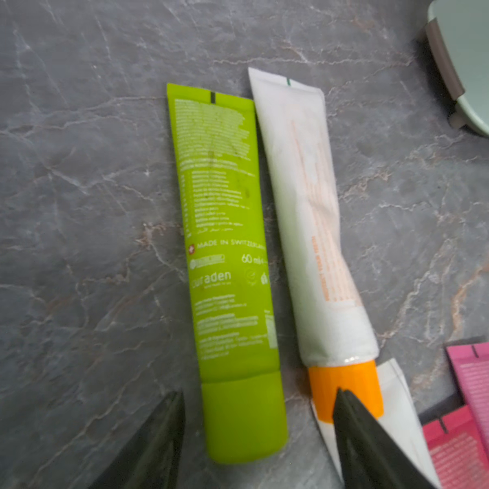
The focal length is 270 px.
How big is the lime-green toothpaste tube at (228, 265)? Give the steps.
Actual size ≈ 14.7 cm
Edges: (209, 91), (251, 460)
Size in the image = sqrt((251 - 209)^2 + (460 - 91)^2) = 371 px
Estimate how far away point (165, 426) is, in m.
0.076
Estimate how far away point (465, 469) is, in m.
0.135
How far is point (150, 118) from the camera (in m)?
0.131
